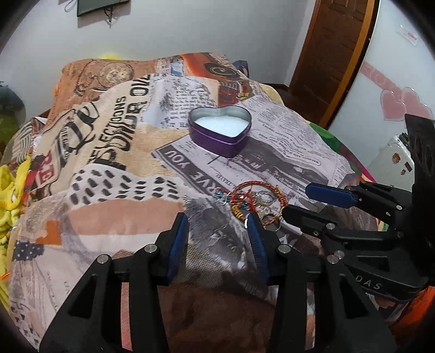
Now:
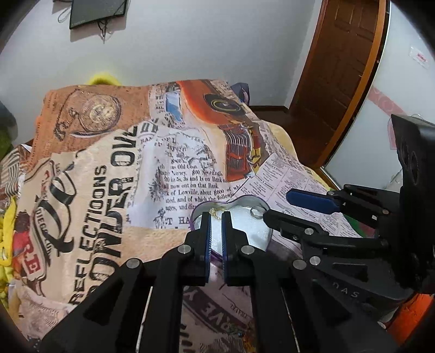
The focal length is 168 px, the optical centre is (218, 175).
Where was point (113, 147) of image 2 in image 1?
[132, 85]
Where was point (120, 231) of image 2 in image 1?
[134, 127]
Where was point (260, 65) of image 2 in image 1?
[259, 44]
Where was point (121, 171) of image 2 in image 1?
[137, 99]
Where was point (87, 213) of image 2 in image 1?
[108, 123]
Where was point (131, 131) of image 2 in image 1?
[145, 77]
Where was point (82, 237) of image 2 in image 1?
[102, 134]
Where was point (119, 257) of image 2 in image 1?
[131, 138]
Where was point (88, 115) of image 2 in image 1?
[105, 77]
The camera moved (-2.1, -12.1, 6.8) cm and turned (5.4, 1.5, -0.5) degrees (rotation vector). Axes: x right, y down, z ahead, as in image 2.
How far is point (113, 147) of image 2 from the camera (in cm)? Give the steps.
Same point in image 1: (132, 85)
Lens distortion: too large to triangulate
Estimated depth ~ 23.0 cm
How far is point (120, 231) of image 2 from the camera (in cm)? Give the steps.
Same point in image 1: (134, 127)
Lens distortion: too large to triangulate
Estimated depth ~ 16.6 cm
